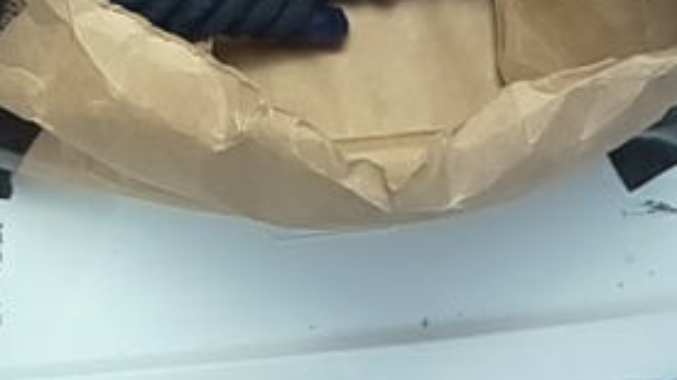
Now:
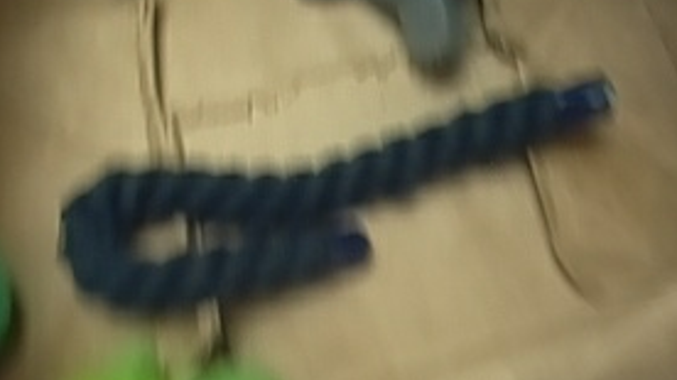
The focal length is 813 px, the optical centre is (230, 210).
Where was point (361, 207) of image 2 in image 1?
[346, 1]
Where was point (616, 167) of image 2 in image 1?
[565, 10]
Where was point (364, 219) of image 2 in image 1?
[346, 9]
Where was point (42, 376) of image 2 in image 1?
hidden
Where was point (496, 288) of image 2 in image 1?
[443, 86]
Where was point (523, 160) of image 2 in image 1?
out of view
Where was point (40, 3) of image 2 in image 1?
out of view
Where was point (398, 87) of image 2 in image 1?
out of view
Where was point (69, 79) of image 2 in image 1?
out of view
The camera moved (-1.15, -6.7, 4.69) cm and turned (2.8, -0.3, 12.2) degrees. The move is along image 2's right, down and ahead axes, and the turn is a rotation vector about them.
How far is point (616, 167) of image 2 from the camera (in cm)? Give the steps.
Same point in image 1: (565, 10)
Lens distortion: small
With the camera's turn undone = (565, 10) rotated by (-2.8, 0.3, -12.2) degrees = (520, -15)
Shift in y = -15 − 167 = -182 px
Pixels from centre = -15 − 210 = -225 px
Depth = (focal length × move down − pixels from centre × move ahead) / shift = (813 × (-6.7) − (-225) × 4.69) / (-182) = (-5447.1 − (-1055.25)) / (-182) = -4391.85 / (-182) = 24.1 cm
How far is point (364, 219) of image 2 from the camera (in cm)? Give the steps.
Same point in image 1: (346, 9)
Lens distortion: small
With the camera's turn undone = (346, 9) rotated by (-2.8, 0.3, -12.2) degrees = (309, 30)
Shift in y = 30 − 219 = -189 px
Pixels from centre = 30 − 210 = -180 px
Depth = (focal length × move down − pixels from centre × move ahead) / shift = (813 × (-6.7) − (-180) × 4.69) / (-189) = (-5447.1 − (-844.2)) / (-189) = -4602.9 / (-189) = 24.4 cm
